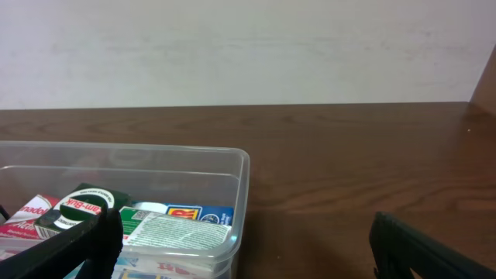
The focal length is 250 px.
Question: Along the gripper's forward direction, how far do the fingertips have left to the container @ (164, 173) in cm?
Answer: ~18.7cm

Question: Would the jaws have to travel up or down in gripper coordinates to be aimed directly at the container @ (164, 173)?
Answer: down

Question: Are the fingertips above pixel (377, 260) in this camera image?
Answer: yes

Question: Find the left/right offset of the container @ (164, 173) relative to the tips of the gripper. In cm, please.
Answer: left: 10.0cm

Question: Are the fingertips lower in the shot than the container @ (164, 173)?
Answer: yes

